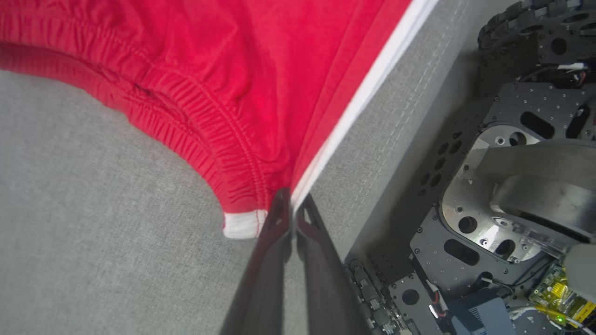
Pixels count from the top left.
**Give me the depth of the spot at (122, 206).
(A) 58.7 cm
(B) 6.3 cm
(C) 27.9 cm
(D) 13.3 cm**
D

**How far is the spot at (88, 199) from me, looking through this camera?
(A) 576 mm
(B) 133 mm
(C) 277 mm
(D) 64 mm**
B

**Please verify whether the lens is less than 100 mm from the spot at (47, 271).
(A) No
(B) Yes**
A

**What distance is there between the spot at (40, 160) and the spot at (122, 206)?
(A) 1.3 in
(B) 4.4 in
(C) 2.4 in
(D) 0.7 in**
C

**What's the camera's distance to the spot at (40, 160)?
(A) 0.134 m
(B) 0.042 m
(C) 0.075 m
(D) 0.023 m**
A

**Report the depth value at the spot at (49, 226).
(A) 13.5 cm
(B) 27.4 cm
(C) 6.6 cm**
A

